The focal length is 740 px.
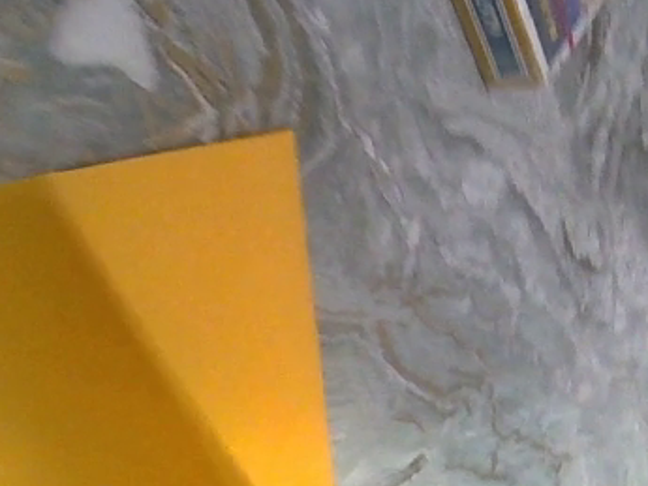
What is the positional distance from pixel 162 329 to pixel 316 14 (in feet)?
0.27

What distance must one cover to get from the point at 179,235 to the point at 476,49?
115mm

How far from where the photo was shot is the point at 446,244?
0.22 metres

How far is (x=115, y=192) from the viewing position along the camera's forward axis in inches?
5.51

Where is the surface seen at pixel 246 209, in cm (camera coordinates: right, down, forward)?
(-1.7, -0.7, 16.5)

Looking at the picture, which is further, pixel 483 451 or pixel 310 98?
pixel 483 451

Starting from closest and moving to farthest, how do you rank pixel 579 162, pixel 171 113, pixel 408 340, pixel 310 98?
1. pixel 171 113
2. pixel 310 98
3. pixel 408 340
4. pixel 579 162

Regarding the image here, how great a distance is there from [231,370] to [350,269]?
45 millimetres

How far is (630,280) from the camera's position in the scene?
0.32 metres

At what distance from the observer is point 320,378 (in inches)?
7.37

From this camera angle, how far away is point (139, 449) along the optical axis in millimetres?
147

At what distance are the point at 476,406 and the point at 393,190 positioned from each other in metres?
0.09

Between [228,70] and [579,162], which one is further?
[579,162]

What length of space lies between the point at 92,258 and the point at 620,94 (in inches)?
9.21

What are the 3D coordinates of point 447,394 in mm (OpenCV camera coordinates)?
(39, 48, 231)

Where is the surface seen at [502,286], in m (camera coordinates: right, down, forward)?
(0.059, 0.015, 0.248)

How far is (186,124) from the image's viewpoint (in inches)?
5.99

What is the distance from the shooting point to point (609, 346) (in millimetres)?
315

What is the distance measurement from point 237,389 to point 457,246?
91mm

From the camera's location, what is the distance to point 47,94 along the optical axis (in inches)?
5.11

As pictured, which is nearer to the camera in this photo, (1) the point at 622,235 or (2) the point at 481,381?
(2) the point at 481,381

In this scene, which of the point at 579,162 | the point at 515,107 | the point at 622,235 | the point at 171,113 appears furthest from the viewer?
the point at 622,235

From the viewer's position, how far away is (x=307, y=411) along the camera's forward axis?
184 millimetres
